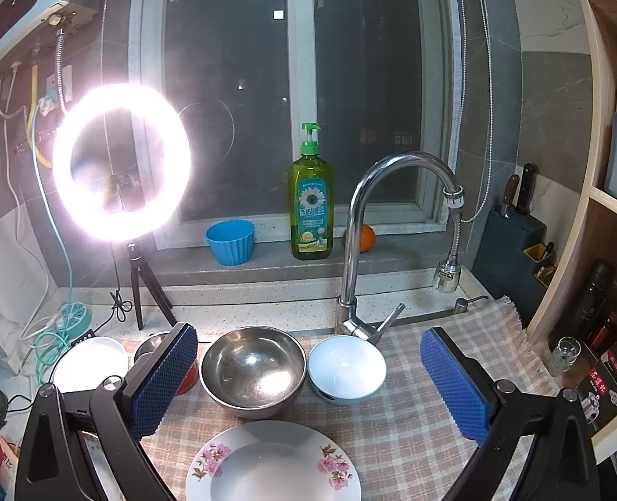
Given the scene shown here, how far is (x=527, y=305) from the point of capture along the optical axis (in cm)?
42.4

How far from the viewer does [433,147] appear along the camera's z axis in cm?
63.4

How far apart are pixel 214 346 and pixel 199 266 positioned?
0.868 ft

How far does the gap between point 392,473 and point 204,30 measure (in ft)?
2.838

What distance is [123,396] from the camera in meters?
0.060

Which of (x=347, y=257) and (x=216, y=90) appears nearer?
(x=347, y=257)

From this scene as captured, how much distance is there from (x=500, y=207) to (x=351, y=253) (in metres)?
0.442

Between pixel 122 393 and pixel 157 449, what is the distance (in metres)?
0.344

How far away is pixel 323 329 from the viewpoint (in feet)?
1.725

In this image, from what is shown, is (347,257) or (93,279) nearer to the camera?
(347,257)

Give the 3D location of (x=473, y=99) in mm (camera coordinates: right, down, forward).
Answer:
(385, -351, 471)

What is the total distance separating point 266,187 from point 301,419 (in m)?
0.499

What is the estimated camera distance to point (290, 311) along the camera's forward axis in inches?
22.63

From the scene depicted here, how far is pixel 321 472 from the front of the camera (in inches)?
9.63

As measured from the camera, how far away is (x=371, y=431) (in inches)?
11.91

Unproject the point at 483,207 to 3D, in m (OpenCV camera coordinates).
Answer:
(0.420, -0.103, 0.545)

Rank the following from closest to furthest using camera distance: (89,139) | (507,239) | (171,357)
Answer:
1. (171,357)
2. (89,139)
3. (507,239)

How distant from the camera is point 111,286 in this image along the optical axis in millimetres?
554

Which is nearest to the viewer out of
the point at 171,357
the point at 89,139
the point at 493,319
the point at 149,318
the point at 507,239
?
the point at 171,357

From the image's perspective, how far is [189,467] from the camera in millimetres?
246

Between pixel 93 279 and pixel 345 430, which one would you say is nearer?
pixel 345 430

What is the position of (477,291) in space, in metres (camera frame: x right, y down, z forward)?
(0.396, 0.096, 0.540)

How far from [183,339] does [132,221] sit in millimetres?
391
